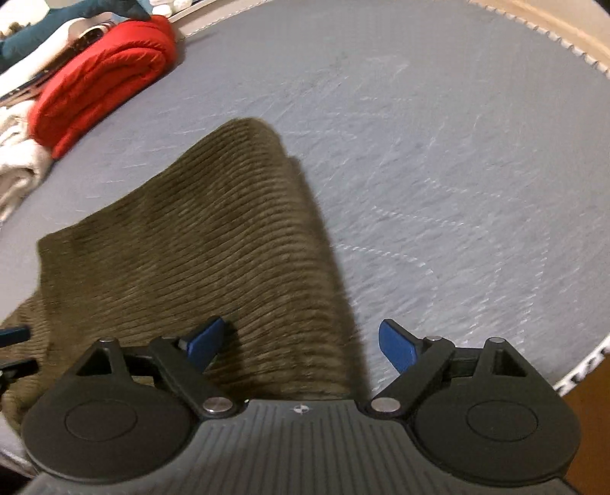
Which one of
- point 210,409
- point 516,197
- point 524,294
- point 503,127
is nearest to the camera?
point 210,409

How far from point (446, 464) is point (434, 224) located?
8.18 inches

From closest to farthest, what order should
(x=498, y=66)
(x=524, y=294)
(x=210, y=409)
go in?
(x=210, y=409) < (x=524, y=294) < (x=498, y=66)

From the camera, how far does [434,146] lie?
257 mm

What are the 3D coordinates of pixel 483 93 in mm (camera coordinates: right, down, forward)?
(240, -218, 278)

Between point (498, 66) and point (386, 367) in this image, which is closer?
point (386, 367)

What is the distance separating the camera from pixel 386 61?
0.363 meters

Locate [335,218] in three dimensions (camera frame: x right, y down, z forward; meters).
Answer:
(0.027, -0.033, 0.247)

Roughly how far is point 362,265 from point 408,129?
17.2 cm

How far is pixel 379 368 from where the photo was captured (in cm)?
17.9

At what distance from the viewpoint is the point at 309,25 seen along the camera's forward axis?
54.7 centimetres

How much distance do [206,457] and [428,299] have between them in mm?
186

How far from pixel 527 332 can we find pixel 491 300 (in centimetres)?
4.0

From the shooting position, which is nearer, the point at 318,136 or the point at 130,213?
the point at 130,213

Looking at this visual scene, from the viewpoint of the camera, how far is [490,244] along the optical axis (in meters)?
0.196

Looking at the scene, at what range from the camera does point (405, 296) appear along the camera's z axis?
19.9 cm

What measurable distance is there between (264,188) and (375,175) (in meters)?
0.114

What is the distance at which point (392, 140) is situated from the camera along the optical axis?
0.275 metres

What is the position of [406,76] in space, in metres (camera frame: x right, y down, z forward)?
(0.146, -0.258, 0.329)

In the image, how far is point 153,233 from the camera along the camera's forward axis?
0.745 feet

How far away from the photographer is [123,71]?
588mm

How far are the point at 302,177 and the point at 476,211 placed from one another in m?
0.171

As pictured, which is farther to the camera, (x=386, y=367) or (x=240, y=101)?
(x=240, y=101)
